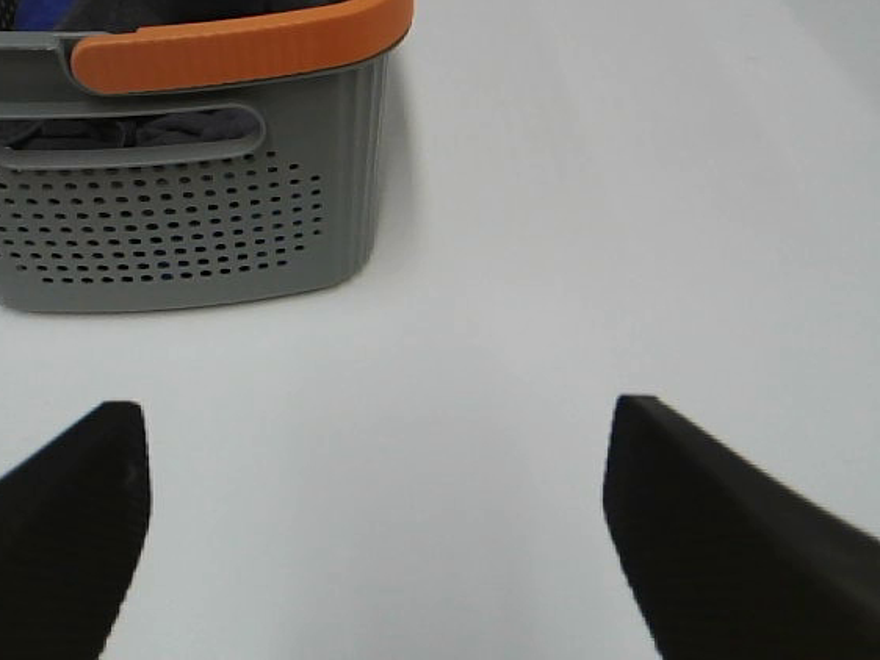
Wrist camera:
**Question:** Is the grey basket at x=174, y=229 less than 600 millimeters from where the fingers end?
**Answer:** Yep

